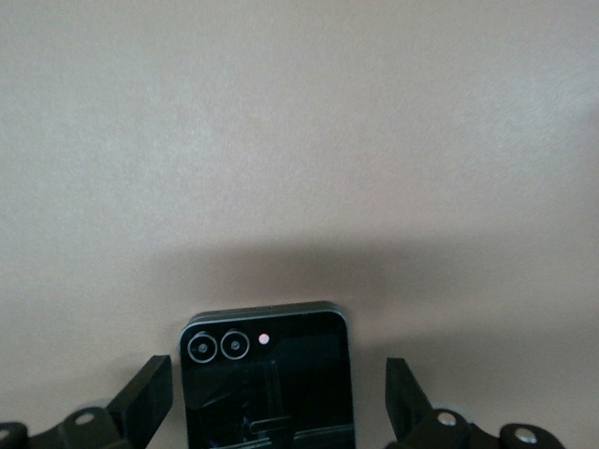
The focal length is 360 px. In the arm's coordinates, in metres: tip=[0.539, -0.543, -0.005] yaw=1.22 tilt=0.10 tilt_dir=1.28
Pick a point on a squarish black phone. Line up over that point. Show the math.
Squarish black phone: at (269, 379)
Where the gripper would land: (279, 365)
Offset right in the image: about -0.005 m
Offset up in the image: about 0.001 m
Image right, in the arm's axes = (cos(yaw), sin(yaw)) = (cos(1.22), sin(1.22)) = (0.344, 0.939)
Image up, in the arm's axes = (-sin(yaw), cos(yaw)) = (-0.939, 0.344)
Move = offset right * image right + offset up * image up = -0.005 * (0.344, 0.939) + 0.001 * (-0.939, 0.344) = (-0.003, -0.004) m
Target = tip + move = (0.539, -0.543) + (-0.003, -0.004) = (0.536, -0.547) m
Distance to move = sqrt((-0.003)^2 + (-0.004)^2) = 0.005 m
Already lined up (within 0.02 m)? 0.005 < 0.02, so yes
